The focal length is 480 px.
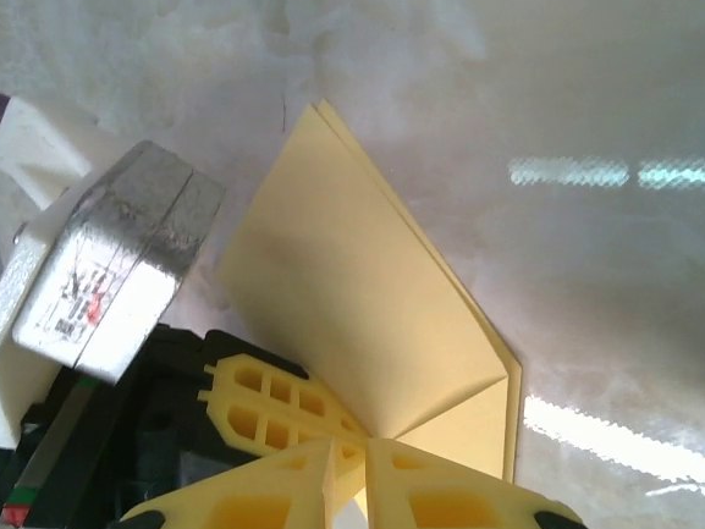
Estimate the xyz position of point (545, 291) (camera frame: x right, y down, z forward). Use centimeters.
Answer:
(4.3, 0.6, 10.8)

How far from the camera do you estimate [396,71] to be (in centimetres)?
12.3

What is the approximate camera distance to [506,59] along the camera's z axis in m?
0.103

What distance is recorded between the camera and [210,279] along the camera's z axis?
8.34 inches

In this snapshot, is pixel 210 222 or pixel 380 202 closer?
pixel 210 222

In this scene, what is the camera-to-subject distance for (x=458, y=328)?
0.414ft

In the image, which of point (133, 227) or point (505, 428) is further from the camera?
point (505, 428)

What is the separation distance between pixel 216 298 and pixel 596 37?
171 millimetres

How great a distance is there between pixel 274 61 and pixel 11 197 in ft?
1.338

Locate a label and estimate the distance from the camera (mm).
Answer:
[110,268], 83 mm

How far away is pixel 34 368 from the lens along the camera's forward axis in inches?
4.59

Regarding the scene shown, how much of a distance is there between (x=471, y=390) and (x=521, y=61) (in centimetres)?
8.1

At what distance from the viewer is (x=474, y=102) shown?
0.110 m

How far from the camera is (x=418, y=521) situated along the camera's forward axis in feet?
0.229

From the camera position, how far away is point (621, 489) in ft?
0.343

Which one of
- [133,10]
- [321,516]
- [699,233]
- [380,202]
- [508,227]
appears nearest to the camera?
[321,516]

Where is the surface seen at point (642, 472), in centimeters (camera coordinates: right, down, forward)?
(6.2, 4.4, 10.1)

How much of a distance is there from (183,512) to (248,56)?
0.143 metres
